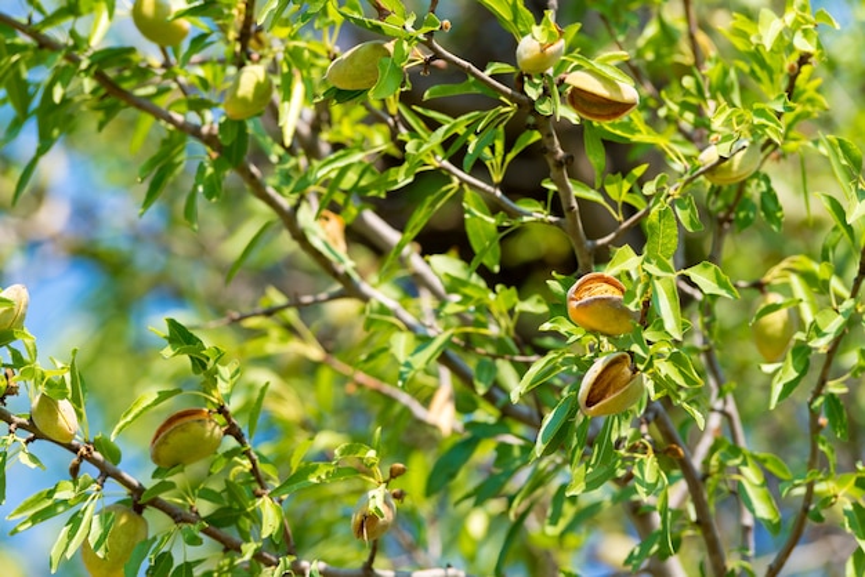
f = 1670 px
Judging by the image, how wide do you think the almond tree branch located at (565,193) is? (Unit: meters) 0.007
how wide the small unripe almond located at (185,438) is? (Unit: meters) 0.026
How far into the scene is the almond tree branch located at (565,193), counting from the camera? (Unit: meters) 0.832
The green leaf located at (419,221) — depth? (Unit: meters) 0.893
Estimate the distance between the camera and the small unripe almond located at (185,438). (Unit: meters) 0.832
How long is the small unripe almond located at (185,438), measured along its longest visible side? (Unit: meters) 0.037
